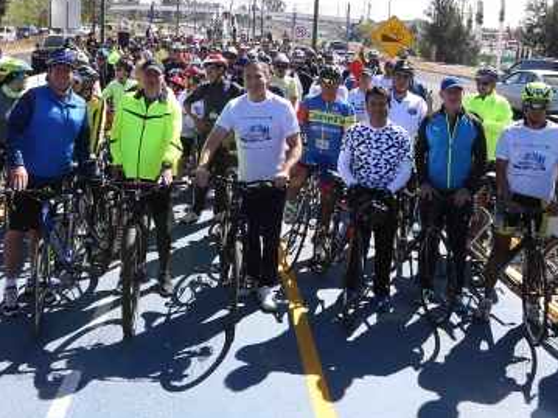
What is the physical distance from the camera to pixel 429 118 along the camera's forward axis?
21.1ft

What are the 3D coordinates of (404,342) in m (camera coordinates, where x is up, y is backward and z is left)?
(-0.99, -6.03, -0.93)

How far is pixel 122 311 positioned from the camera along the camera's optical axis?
584cm

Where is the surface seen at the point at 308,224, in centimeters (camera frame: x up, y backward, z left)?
(-16, -830, -30)

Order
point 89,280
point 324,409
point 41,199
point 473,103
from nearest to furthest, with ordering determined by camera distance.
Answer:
point 324,409 → point 41,199 → point 89,280 → point 473,103

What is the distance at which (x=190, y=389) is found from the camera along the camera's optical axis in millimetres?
5044

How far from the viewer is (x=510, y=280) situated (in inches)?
306

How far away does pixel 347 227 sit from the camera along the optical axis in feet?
22.6

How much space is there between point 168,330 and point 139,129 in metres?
1.57

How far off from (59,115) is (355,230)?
2370 millimetres

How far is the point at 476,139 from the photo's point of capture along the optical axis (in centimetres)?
628

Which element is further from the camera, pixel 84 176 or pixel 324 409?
pixel 84 176

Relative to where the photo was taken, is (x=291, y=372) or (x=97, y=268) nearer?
(x=291, y=372)

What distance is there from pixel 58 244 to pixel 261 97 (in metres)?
1.93

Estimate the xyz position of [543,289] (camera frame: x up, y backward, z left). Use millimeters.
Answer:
(-588, -5922, -1923)

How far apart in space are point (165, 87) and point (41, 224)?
4.84 feet

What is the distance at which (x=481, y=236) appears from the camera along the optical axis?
876 cm

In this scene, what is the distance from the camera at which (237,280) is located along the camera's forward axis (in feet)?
19.5

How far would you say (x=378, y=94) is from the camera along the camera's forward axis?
613 centimetres

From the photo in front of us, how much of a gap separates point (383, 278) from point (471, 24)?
2834 inches

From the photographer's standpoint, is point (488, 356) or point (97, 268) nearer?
point (488, 356)

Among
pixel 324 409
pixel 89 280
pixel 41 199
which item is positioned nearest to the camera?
pixel 324 409

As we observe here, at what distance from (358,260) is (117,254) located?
276 centimetres
